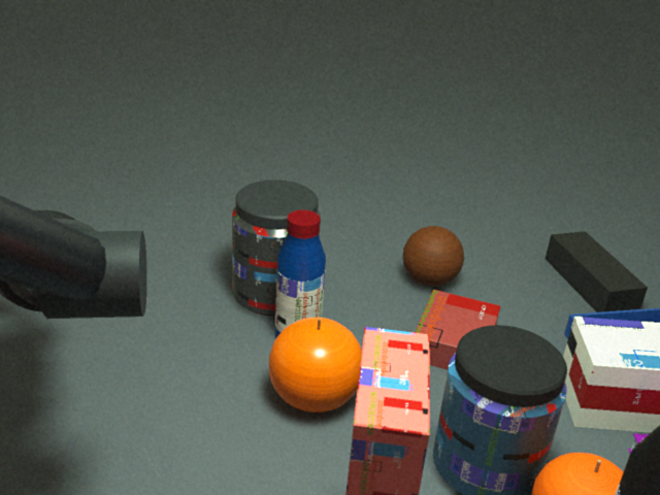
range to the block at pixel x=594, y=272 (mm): 836
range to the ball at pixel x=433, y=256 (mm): 813
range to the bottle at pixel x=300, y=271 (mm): 697
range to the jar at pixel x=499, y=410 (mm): 547
